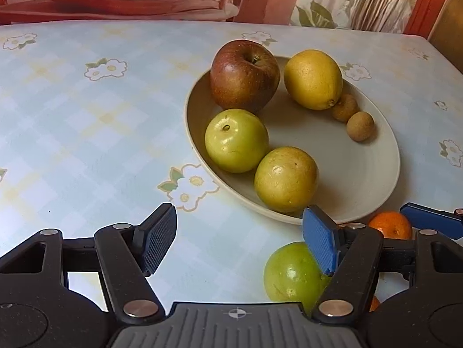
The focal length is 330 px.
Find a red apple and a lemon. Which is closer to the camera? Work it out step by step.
Red apple: at (243, 71), depth ≈ 26.6 cm
Lemon: at (312, 75), depth ≈ 29.7 cm
Compare the depths: 26.6 < 29.7
Closer: red apple
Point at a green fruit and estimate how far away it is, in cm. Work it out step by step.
Position in the image: (235, 137)
Opposite edges: (217, 165), (254, 115)
Span in pixels = √((254 − 217)² + (165 − 115)²) = 62 px
Actual span ≈ 4.5 cm
Depth = focal length × actual span ÷ span in pixels = 330 × 4.5 ÷ 62 = 24.0 cm
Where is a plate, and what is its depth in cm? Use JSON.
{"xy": [359, 175], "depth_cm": 27.9}
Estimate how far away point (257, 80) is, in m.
0.27
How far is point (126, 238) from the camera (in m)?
0.10
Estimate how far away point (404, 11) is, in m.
0.63
